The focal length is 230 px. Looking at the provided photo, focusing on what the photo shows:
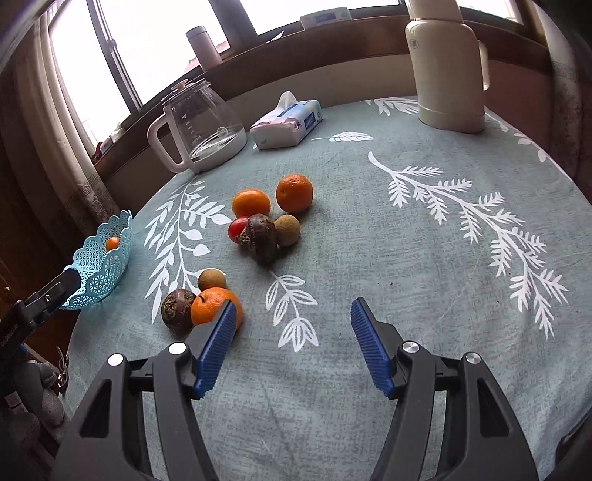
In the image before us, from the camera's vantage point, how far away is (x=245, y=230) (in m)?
0.19

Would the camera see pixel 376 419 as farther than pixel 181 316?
No

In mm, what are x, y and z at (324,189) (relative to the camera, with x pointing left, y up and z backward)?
(-33, 60, -245)

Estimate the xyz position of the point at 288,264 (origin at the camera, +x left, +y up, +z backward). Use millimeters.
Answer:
(5, -17, -189)

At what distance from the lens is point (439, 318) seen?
0.12 m

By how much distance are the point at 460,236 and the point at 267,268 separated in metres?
0.16

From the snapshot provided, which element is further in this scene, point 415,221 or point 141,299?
point 141,299

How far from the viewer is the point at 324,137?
0.34 meters

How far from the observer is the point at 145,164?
2.339 feet

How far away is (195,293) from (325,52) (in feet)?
1.93

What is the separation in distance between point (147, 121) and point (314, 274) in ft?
2.65

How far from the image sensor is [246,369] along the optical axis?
13.7 centimetres

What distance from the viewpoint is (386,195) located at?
0.20 meters

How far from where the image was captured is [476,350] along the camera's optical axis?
9.1cm

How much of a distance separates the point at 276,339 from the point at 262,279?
2.23 inches

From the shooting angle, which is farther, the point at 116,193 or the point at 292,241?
the point at 116,193

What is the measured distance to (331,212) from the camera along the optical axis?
21.2cm

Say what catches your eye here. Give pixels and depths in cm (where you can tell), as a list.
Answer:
- dark fruit (177,309): 17.0 cm
- orange (213,309)
- small brown fruit (211,278): 18.1 cm
- tomato (237,229): 21.3 cm
